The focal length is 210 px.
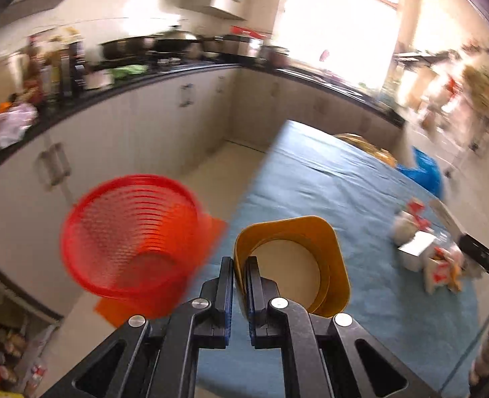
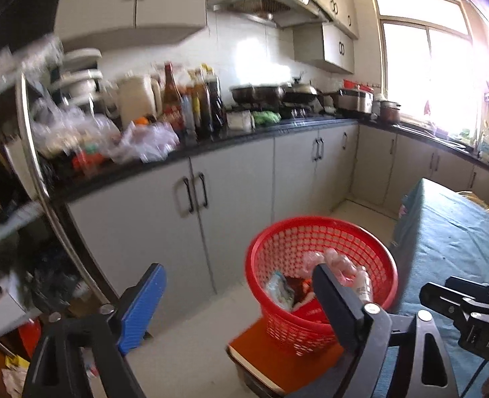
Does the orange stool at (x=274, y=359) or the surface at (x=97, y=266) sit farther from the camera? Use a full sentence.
Of the pair the orange stool at (x=274, y=359) and the surface at (x=97, y=266), the one farther out is the surface at (x=97, y=266).

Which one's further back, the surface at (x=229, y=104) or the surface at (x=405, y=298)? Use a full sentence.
Out of the surface at (x=229, y=104) and the surface at (x=405, y=298), the one further from the camera is the surface at (x=229, y=104).

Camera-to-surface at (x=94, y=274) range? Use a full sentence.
The surface at (x=94, y=274) has a depth from the camera of 19.7 inches.

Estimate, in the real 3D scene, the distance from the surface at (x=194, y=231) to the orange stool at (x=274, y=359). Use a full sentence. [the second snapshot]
Measured in 3D, the distance from the surface at (x=194, y=231) to the orange stool at (x=274, y=359) is 20.8 inches.

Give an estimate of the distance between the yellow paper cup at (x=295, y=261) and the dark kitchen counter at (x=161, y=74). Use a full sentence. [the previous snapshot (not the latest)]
The actual distance between the yellow paper cup at (x=295, y=261) and the dark kitchen counter at (x=161, y=74) is close to 37.5 inches.

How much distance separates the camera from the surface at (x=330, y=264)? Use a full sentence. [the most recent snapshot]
The depth of the surface at (x=330, y=264) is 11.2 inches.

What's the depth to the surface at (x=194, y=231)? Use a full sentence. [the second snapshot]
The picture puts the surface at (x=194, y=231) at a depth of 28.2 inches.

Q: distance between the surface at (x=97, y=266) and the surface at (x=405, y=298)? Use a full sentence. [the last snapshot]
Taking depth into account, the surface at (x=97, y=266) and the surface at (x=405, y=298) are 28.7 inches apart.

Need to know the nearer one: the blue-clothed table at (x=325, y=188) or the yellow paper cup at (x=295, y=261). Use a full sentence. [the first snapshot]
Measured from the camera, the closer of the blue-clothed table at (x=325, y=188) and the yellow paper cup at (x=295, y=261) is the yellow paper cup.

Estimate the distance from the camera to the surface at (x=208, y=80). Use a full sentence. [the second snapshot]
The surface at (x=208, y=80) has a depth from the camera of 29.3 inches.

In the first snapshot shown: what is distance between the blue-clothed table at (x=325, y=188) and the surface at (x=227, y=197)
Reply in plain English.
Straight-line distance, the blue-clothed table at (x=325, y=188) to the surface at (x=227, y=197): 40.1 inches.

